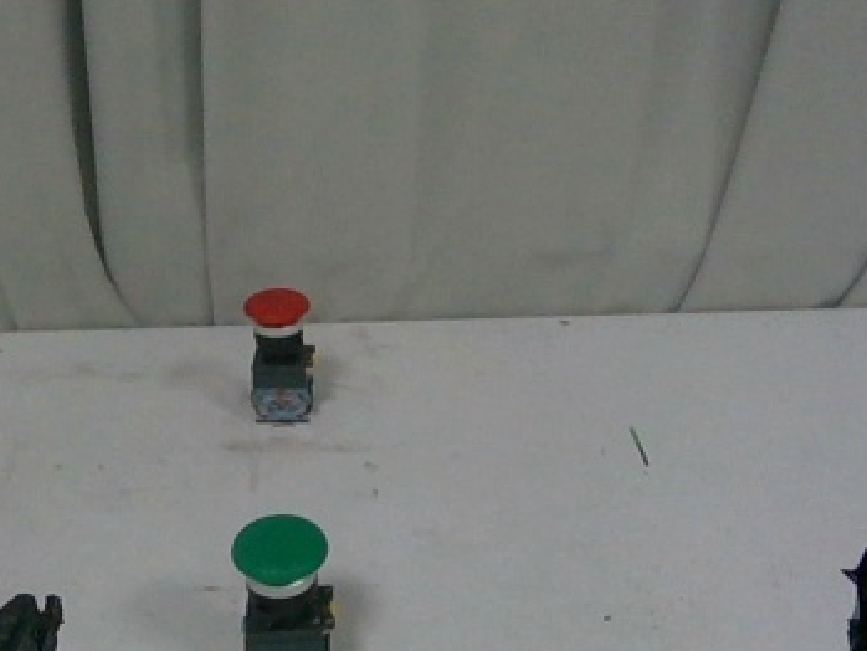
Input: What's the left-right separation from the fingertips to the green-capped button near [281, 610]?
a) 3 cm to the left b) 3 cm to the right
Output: a
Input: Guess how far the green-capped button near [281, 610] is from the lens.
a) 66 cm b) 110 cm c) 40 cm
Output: c
